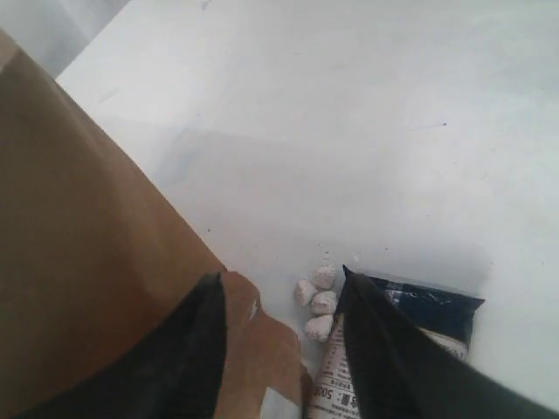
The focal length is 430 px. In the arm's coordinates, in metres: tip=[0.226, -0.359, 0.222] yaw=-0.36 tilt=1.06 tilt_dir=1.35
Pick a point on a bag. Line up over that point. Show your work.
Bag: pixel (79, 245)
Going straight down, the gripper lands: below the picture
Gap right in the picture ~ -0.067 m
Gap up in the picture ~ 0.024 m
Picture right, in the arm's axes = (cos(yaw), sin(yaw)) = (cos(-0.36), sin(-0.36)) = (0.936, -0.352)
Picture up, in the arm's axes = (-sin(yaw), cos(yaw)) = (0.352, 0.936)
Move = gap right * picture right + gap up * picture up = -0.067 * (0.936, -0.352) + 0.024 * (0.352, 0.936) = (-0.054, 0.046) m
New position = tip + move = (0.226, -0.359) + (-0.054, 0.046) = (0.172, -0.313) m
Length of the move = sqrt((-0.054)**2 + 0.046**2) = 0.071 m
Lined up before the move (within 0.02 m)? 0.071 >= 0.02, so no
